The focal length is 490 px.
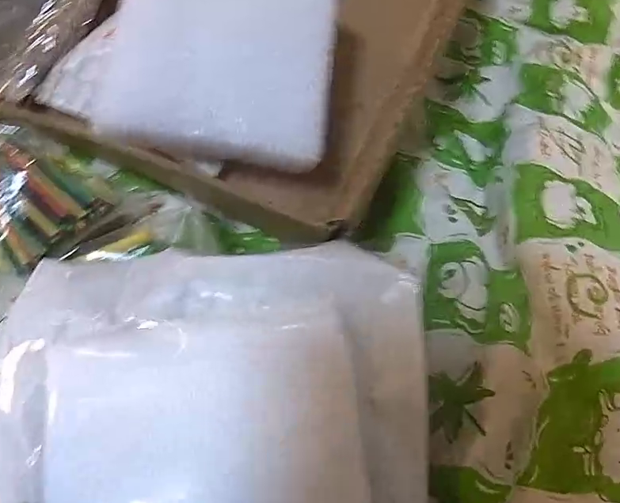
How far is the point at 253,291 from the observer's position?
0.384 feet

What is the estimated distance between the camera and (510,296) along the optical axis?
150mm

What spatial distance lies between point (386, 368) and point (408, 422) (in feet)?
0.045

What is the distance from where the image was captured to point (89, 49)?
15.7 centimetres

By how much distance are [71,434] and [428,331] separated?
0.333 feet

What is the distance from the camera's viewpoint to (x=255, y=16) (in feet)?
0.484

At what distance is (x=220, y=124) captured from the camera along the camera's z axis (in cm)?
13.6

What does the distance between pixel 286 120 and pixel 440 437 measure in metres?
0.099

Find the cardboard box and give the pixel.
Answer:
(396,77)

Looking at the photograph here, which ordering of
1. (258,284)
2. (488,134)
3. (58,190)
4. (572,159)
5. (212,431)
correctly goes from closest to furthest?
(212,431) < (258,284) < (58,190) < (572,159) < (488,134)

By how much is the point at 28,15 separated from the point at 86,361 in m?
0.153

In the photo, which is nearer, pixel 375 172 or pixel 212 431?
pixel 212 431

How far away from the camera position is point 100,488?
0.284 feet

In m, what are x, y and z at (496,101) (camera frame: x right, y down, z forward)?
(0.084, -0.070, 0.202)

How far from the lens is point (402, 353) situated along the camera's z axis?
113 mm

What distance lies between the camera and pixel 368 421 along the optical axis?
10.4 cm

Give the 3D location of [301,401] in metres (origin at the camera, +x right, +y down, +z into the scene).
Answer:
(-0.001, 0.030, 0.097)

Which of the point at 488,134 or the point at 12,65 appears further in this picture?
the point at 488,134
